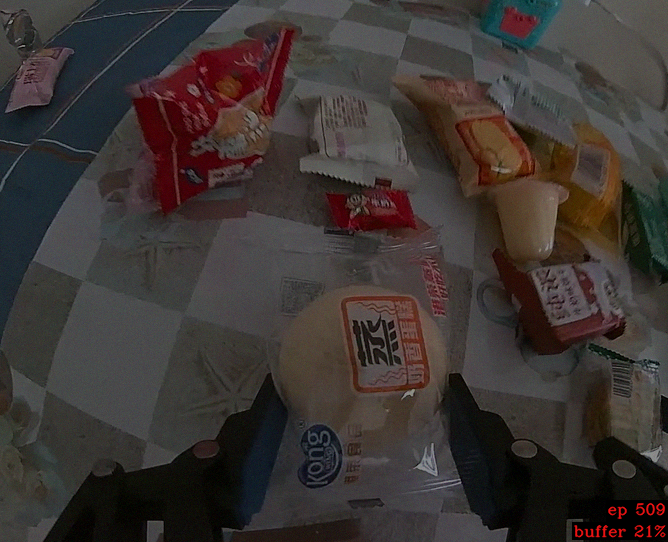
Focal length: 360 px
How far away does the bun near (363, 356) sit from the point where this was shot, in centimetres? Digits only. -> 10.0
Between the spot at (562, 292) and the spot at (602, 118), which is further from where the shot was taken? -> spot at (602, 118)
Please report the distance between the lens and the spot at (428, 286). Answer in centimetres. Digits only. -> 12.3
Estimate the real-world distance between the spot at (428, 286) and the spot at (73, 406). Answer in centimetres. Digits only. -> 17.1
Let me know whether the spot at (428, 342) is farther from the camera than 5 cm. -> yes
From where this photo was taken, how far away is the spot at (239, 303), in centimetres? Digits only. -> 16.0
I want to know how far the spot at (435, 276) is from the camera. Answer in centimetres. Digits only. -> 12.7
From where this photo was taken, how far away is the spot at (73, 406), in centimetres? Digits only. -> 12.9
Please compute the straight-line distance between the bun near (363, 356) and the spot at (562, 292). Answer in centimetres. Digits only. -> 11.6
